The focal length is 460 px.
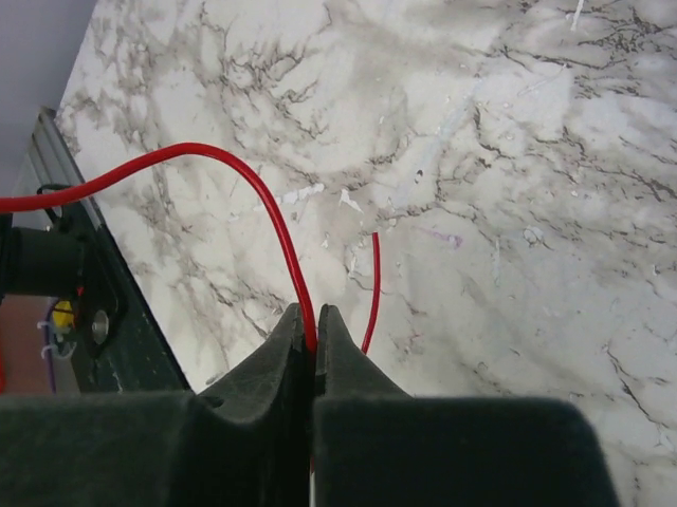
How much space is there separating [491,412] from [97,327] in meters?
0.438

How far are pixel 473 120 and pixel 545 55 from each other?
0.122ft

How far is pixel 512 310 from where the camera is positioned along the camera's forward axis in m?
0.183

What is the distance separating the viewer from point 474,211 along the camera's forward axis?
0.651ft

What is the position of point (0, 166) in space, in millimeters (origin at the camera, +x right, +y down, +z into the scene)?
(-466, -120, 621)

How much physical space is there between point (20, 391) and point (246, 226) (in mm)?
436

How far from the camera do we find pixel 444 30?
219 millimetres

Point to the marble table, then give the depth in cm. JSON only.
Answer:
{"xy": [570, 211], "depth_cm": 17.4}

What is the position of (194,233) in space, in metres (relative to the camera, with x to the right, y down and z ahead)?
(-0.106, -0.014, 0.337)

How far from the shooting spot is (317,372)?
0.089 meters

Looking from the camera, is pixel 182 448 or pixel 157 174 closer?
pixel 182 448

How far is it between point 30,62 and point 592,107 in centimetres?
65.2

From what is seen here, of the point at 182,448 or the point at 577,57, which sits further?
the point at 577,57

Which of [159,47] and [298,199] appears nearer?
[298,199]

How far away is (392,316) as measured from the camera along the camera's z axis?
21.9 centimetres

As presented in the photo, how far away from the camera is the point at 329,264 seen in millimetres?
248

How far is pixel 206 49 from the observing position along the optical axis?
35.7cm

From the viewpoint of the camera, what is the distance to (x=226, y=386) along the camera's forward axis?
82 mm

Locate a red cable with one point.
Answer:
(200, 151)
